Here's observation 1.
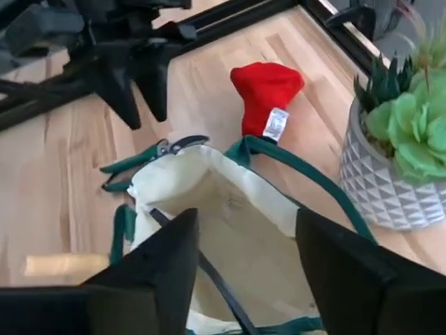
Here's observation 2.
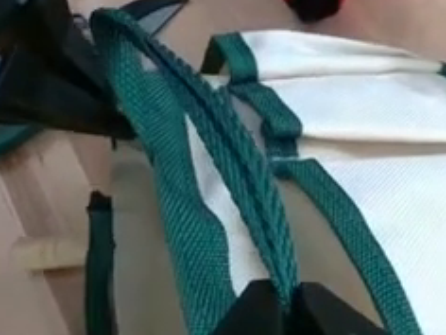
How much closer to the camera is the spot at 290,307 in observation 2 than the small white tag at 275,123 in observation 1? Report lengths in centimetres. 28.2 centimetres
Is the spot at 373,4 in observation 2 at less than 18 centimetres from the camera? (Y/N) N
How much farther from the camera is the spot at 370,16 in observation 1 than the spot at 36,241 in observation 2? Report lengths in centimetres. 15.0 centimetres
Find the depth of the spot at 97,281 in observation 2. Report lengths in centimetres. ~31.3 centimetres
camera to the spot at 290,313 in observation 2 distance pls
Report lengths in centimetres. ~9.2 centimetres
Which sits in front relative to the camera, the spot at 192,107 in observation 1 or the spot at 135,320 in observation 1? the spot at 135,320 in observation 1
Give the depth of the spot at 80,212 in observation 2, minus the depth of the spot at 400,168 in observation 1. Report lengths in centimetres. 11.8 centimetres
